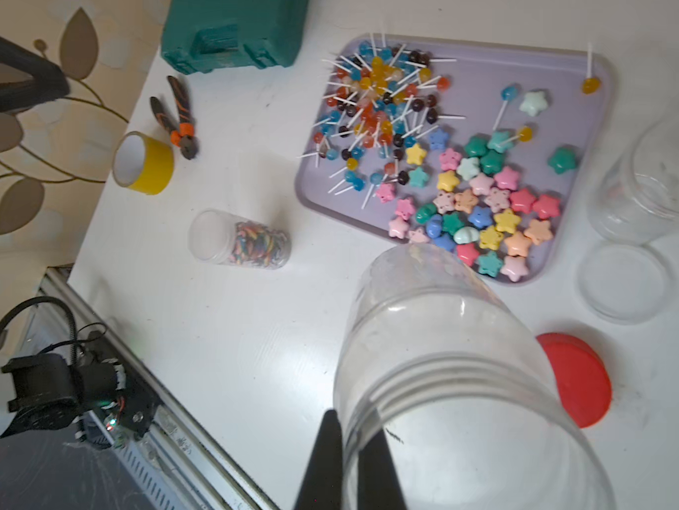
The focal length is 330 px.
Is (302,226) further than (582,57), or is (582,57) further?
(302,226)

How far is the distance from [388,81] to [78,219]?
682mm

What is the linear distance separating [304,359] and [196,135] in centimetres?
39.1

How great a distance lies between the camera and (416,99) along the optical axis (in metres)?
0.384

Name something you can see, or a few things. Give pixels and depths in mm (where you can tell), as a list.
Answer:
- green case (238, 7): 469 mm
- clear lid (626, 281)
- empty clear jar (449, 358)

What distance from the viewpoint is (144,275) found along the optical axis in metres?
0.576

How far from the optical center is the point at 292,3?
0.447 meters

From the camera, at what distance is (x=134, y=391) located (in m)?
0.535

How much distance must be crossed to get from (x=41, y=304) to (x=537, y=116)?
0.920 metres

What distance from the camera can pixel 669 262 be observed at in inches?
11.13

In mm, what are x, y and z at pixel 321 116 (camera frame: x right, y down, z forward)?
(-24, -176, 445)

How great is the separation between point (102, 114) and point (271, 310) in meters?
0.537

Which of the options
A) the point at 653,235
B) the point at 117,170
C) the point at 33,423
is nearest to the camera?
the point at 653,235

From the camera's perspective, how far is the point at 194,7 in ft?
1.677

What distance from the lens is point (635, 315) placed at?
11.40 inches

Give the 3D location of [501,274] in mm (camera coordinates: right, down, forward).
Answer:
(164, 17, 338)

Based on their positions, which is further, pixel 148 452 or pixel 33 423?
pixel 148 452

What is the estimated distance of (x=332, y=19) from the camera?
46.1 centimetres
